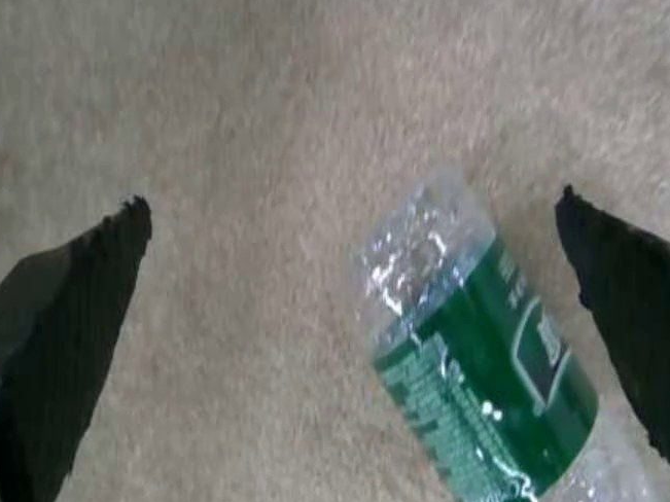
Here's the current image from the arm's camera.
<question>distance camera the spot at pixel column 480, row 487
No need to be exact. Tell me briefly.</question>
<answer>The depth is 17 cm.</answer>
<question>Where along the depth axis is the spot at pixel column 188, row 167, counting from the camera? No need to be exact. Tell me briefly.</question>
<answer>Depth: 24 cm.</answer>
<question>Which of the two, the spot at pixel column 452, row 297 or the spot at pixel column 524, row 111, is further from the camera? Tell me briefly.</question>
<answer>Probably the spot at pixel column 524, row 111.</answer>
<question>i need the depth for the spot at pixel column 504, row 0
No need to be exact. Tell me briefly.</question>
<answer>Depth: 21 cm.</answer>
